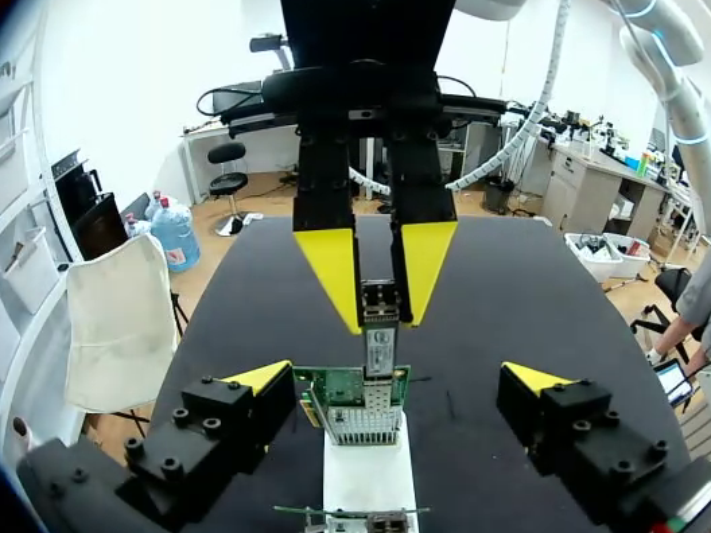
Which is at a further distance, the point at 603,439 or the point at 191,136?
the point at 191,136

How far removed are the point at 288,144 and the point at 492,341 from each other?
2.890 metres

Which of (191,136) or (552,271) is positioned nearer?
(552,271)

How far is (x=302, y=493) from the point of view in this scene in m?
0.196

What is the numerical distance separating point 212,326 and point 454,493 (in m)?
0.358

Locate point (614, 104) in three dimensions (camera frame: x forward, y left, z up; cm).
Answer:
(165.0, -266.2, 176.4)

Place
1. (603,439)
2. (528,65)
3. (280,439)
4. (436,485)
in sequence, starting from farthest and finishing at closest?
(528,65), (280,439), (436,485), (603,439)

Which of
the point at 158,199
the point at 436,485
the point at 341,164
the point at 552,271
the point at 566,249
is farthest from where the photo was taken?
the point at 158,199

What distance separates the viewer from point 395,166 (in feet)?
0.407

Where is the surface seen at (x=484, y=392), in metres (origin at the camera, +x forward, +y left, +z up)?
(0.268, -0.138, -0.141)

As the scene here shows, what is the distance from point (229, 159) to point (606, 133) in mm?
3369

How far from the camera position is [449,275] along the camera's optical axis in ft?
1.393

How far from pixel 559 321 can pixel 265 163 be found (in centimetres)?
307.5

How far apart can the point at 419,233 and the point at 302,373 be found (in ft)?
0.319

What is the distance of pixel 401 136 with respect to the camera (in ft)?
0.410

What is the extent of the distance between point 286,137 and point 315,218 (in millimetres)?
2946

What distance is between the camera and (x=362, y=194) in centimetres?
234.5

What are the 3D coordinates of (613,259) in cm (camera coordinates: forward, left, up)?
(132.4, -172.5, 4.5)

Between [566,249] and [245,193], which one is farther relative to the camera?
[245,193]

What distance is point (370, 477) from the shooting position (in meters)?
0.202

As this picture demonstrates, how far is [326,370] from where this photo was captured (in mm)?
146

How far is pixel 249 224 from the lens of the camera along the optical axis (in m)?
0.571

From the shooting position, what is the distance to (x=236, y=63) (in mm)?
2196
